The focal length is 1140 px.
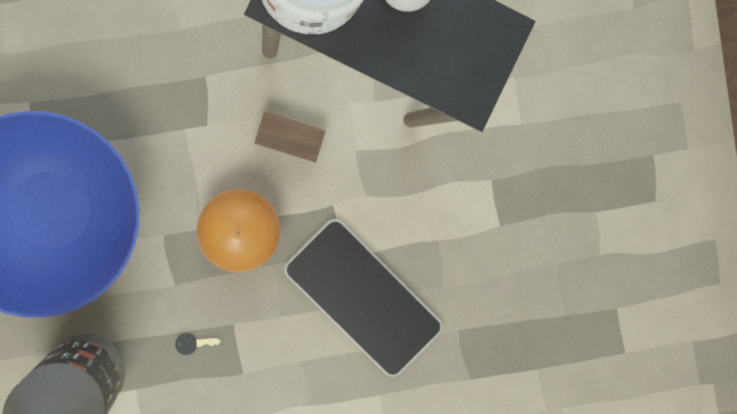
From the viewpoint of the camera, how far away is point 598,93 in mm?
1134

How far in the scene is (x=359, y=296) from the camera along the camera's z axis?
1.114m

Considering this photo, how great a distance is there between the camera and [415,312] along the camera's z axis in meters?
1.120

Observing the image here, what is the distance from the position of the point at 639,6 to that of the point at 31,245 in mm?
638

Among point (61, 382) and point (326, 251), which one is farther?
point (326, 251)

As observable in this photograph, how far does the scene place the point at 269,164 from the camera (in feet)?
3.632

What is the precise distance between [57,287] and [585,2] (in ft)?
1.902

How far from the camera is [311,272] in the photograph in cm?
110.8

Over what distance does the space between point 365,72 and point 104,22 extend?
1.232 feet

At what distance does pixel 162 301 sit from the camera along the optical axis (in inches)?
43.46

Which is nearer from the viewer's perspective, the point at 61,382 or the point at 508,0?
the point at 61,382

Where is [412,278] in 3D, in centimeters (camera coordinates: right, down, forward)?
(4.3, 7.0, 112.6)

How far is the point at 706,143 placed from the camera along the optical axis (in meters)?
1.148

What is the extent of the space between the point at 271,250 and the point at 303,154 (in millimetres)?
99

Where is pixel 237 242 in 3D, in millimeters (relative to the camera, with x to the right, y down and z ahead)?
(-119, 33, 1036)

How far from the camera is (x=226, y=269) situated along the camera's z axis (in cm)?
105.8

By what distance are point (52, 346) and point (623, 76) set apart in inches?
24.36

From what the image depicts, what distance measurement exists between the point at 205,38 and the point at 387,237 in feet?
0.861

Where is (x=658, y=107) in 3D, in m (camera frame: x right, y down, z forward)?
(0.290, -0.100, 1.141)

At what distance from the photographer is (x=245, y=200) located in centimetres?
104.7

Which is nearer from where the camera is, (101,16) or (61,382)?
(61,382)
